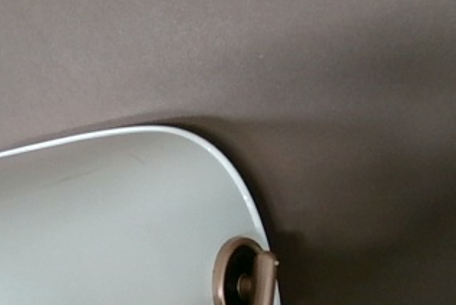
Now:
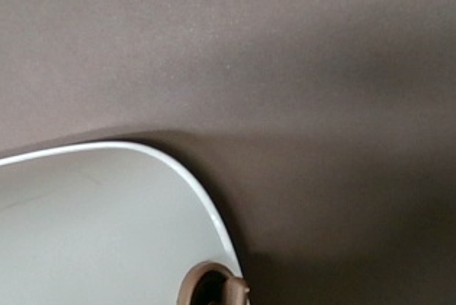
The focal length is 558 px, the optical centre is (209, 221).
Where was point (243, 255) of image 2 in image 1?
[270, 232]
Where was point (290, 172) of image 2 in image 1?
[317, 155]
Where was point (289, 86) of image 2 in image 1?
[318, 74]
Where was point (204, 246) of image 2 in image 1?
[236, 223]
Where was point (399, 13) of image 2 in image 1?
[423, 7]
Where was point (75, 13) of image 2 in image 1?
[116, 6]
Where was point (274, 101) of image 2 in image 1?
[304, 89]
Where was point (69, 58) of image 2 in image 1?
[109, 48]
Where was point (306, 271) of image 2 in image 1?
[330, 248]
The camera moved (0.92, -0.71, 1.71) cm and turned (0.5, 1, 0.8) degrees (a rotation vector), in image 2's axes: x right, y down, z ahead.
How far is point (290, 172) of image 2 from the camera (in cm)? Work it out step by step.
In image 1: (317, 155)
Lens distortion: small
With the camera's turn undone = (317, 155) rotated by (-0.5, -1, -0.8) degrees = (306, 159)
Parallax in x = 306 - 290 = 16 px
Pixels from centre = 306 - 209 = 97 px
Depth = (focal length * move right - pixels from centre * move ahead) / parallax = (558 * 0.92 - 97 * 1.71) / 16 = (513.36 - 165.87) / 16 = 347.49 / 16 = 21.7 cm
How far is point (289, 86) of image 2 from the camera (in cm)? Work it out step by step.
In image 1: (318, 74)
Lens distortion: small
With the camera's turn undone = (318, 74) rotated by (-0.5, -1, -0.8) degrees = (306, 78)
Parallax in x = 306 - 289 = 17 px
Pixels from centre = 306 - 209 = 97 px
Depth = (focal length * move right - pixels from centre * move ahead) / parallax = (558 * 0.92 - 97 * 1.71) / 17 = (513.36 - 165.87) / 17 = 347.49 / 17 = 20.4 cm
